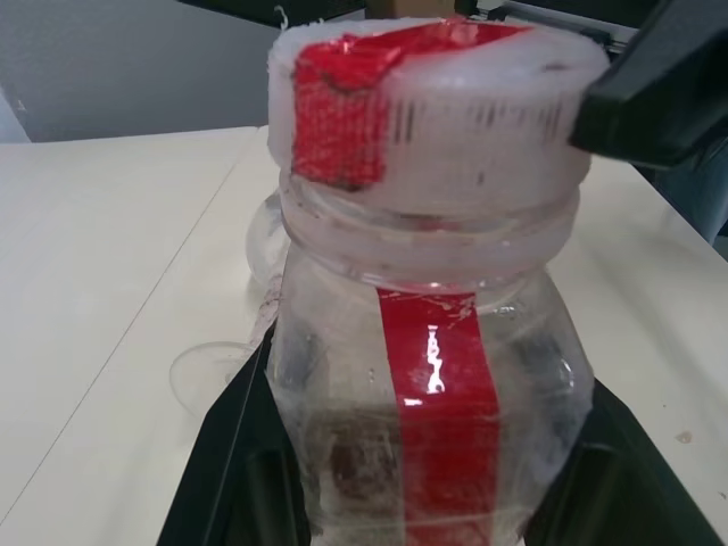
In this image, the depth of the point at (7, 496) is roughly 21.5 cm.
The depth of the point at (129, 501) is 20.6 cm.
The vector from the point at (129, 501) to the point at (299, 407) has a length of 19.8 cm.
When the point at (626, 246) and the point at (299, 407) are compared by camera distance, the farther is the point at (626, 246).
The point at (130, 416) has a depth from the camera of 24.2 cm.
